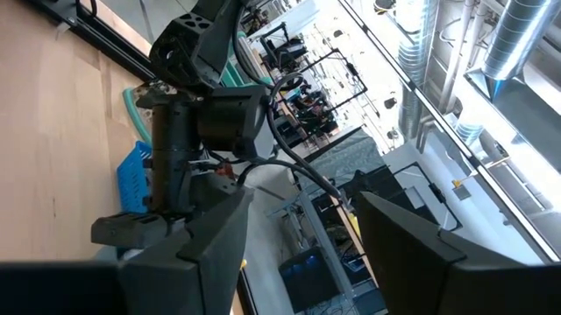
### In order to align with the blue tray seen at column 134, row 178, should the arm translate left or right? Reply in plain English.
With the gripper as reference, the blue tray seen at column 134, row 178 sits to the left.

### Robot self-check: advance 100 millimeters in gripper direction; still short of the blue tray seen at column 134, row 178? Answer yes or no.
yes

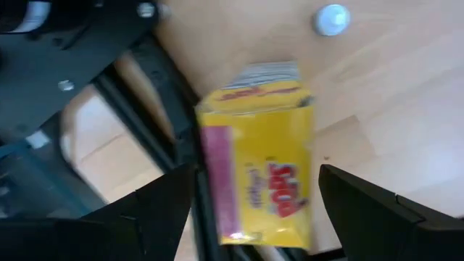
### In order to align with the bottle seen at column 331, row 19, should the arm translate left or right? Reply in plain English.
With the gripper as reference, the bottle seen at column 331, row 19 sits to the right.

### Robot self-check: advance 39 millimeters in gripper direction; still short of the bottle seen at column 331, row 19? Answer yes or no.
yes

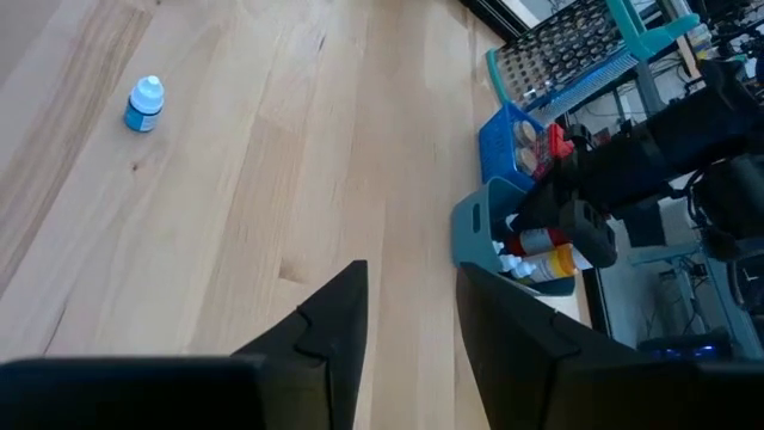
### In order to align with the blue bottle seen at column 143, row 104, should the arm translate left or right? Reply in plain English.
With the gripper as reference, the blue bottle seen at column 143, row 104 sits to the left.

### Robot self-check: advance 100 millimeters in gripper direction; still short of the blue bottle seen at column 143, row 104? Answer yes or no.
yes

